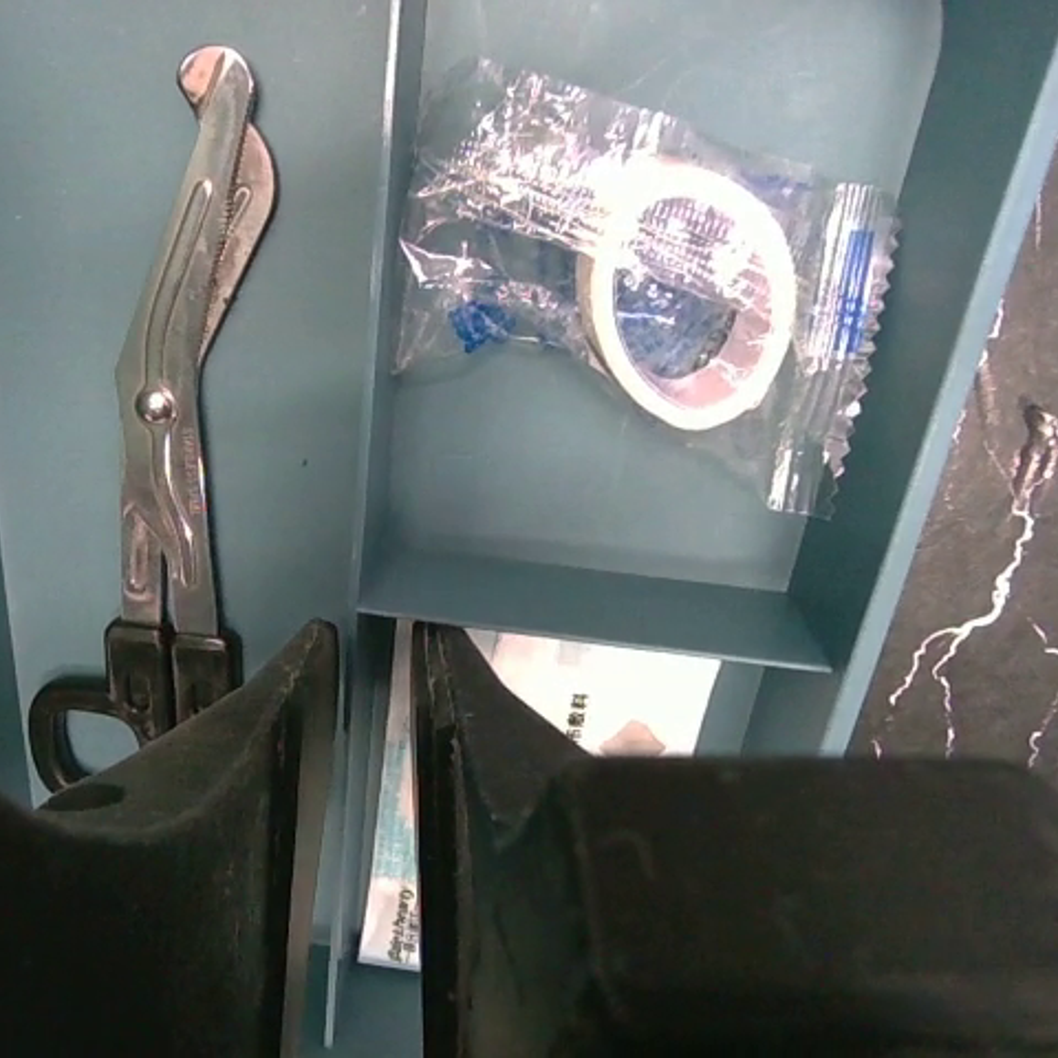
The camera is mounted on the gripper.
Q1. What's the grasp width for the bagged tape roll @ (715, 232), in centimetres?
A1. about 3.1 centimetres

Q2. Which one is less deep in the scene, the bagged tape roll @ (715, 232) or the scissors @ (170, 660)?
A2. the bagged tape roll

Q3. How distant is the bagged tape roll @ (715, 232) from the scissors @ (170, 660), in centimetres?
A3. about 12.0 centimetres

